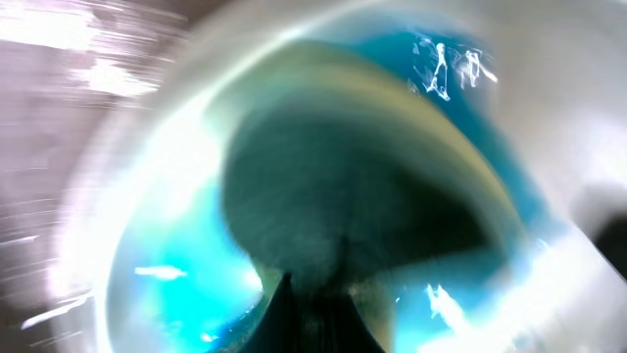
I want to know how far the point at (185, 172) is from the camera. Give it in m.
0.091 m.
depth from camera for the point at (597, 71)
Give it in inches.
4.1 in.
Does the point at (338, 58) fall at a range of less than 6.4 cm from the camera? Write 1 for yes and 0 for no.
0
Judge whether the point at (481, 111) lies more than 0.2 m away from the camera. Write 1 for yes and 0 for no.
0
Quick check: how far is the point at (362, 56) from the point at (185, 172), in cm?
6.1 cm.
